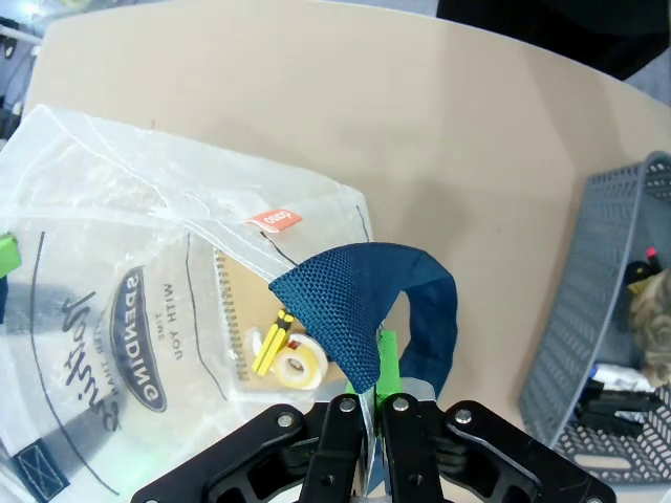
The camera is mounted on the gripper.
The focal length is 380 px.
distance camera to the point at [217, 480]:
3.0 in
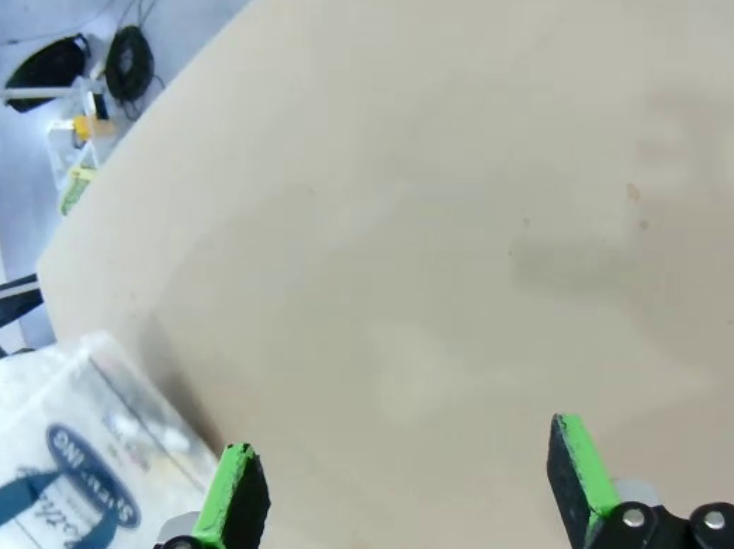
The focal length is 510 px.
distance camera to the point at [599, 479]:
3.7 in
